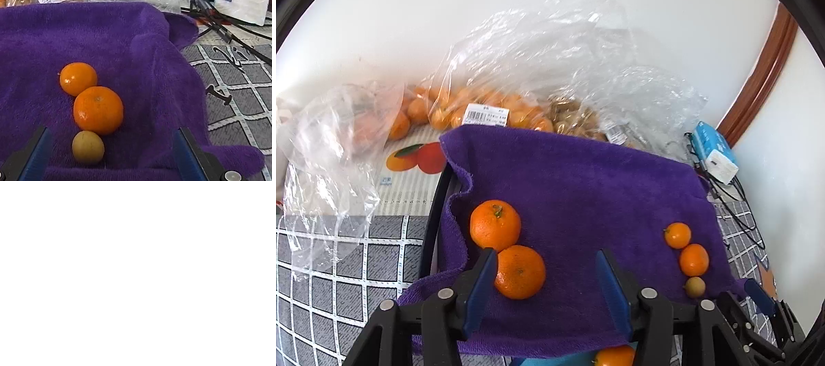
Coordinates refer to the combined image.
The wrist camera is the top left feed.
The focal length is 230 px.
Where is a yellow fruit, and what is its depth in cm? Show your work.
Position in the image: (88, 147)
Opposite edges: (71, 147), (104, 147)
Span in pixels = 104 − 71 = 33 px
Actual span ≈ 2.3 cm
Depth = focal length × actual span / span in pixels = 230 × 2.3 / 33 = 16.0 cm
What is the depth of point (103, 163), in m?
0.162
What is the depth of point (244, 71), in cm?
23.4
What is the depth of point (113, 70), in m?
0.233
